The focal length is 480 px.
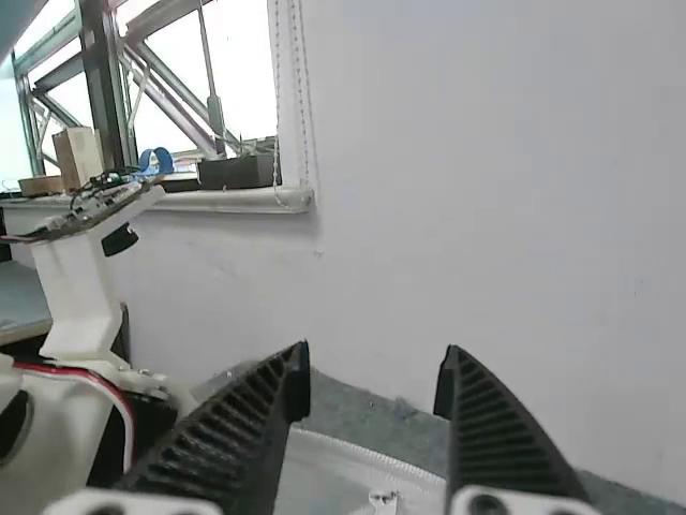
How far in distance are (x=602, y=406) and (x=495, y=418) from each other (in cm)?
41.9

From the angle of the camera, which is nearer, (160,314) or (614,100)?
(614,100)

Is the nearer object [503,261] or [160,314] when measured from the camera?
[503,261]

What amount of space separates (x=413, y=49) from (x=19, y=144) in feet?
7.54

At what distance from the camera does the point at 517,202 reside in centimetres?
46.8

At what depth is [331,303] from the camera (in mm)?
695

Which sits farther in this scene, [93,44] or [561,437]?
[93,44]

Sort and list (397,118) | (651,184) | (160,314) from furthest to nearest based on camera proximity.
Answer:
1. (160,314)
2. (397,118)
3. (651,184)

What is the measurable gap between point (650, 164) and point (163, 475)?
422 millimetres

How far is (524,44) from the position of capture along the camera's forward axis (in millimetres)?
435

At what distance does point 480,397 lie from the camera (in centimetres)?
10.2

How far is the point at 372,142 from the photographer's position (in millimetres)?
582

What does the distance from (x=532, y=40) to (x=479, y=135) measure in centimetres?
9.4

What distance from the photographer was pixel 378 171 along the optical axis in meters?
0.58

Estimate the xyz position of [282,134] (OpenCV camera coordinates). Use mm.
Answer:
(-99, -178, 696)

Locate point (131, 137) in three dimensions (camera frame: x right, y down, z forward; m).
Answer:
(-0.636, -0.348, 1.403)

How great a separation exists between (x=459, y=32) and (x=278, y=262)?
0.43 metres

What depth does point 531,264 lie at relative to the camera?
469 mm

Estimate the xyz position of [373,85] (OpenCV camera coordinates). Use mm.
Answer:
(26, -201, 563)

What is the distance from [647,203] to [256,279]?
58.8cm

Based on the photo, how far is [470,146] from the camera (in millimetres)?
492

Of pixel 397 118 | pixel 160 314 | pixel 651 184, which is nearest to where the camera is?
pixel 651 184

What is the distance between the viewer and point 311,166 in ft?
2.19
